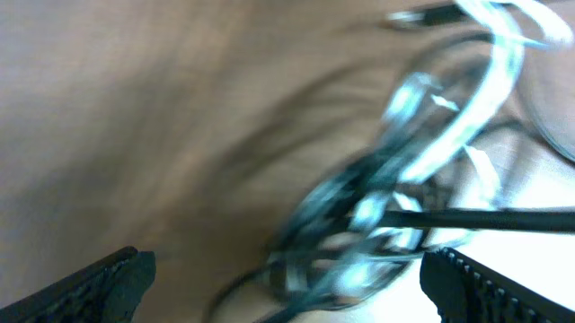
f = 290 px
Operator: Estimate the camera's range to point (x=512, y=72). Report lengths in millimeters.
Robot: 186 millimeters
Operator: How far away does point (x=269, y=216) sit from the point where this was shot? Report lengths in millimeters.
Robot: 180 millimeters
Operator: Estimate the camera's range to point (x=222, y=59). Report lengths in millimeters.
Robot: 198 millimeters
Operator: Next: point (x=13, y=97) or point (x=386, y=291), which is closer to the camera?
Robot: point (x=386, y=291)
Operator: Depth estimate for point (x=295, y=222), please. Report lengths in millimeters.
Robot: 177 millimeters
